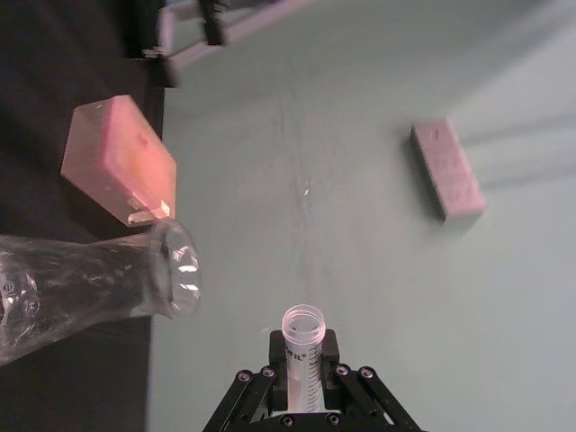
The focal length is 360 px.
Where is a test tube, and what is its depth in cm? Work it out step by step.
Pixel: (303, 355)
Endpoints: (286, 358), (321, 358)
Apparent span = 321 − 286 = 35 px
Real span ≈ 1.5 cm
Distance from the camera = focal length × real span / apparent span = 360 × 1.5 / 35 = 15.4 cm
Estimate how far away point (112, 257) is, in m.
0.140
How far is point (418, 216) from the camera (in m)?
0.802
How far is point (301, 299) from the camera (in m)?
0.758
